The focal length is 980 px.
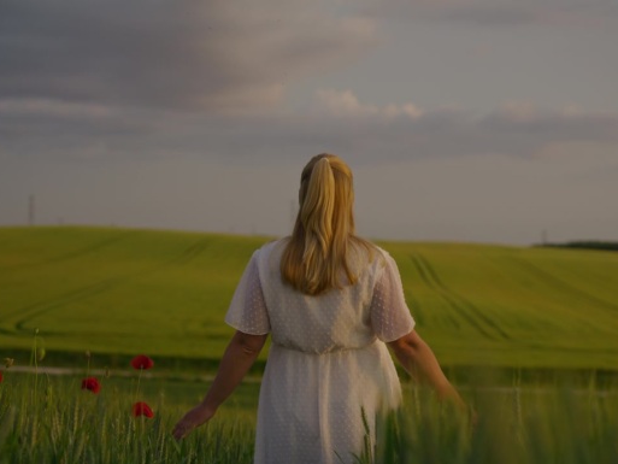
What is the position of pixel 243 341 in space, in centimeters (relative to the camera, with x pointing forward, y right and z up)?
(466, -31, -52)

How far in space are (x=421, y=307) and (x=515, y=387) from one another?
29.4 m

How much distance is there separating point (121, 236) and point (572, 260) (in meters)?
25.1

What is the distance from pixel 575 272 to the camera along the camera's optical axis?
144 feet

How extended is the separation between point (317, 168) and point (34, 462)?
171 cm

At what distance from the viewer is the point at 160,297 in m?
32.1

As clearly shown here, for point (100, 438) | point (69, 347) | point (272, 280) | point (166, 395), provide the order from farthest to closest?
point (69, 347)
point (166, 395)
point (272, 280)
point (100, 438)

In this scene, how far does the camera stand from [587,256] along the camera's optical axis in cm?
5458

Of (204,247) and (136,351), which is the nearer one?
(136,351)

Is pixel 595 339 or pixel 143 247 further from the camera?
pixel 143 247

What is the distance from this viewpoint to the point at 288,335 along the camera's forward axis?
4.46m

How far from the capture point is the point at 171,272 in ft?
131

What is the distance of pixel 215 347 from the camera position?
2458 centimetres

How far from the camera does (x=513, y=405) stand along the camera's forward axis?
4.57 feet

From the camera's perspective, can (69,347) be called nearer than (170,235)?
Yes

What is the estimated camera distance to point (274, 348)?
4.62 meters

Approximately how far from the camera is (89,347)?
79.3ft

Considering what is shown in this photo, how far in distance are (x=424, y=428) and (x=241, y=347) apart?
349cm

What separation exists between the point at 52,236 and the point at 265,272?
176 ft

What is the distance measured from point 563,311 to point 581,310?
6.22ft

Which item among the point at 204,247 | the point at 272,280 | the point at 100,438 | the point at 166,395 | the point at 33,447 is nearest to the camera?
the point at 33,447

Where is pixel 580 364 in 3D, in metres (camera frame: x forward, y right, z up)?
(24.40, 6.75, -3.30)

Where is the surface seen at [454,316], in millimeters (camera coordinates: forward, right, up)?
(29505, 4380, -2534)
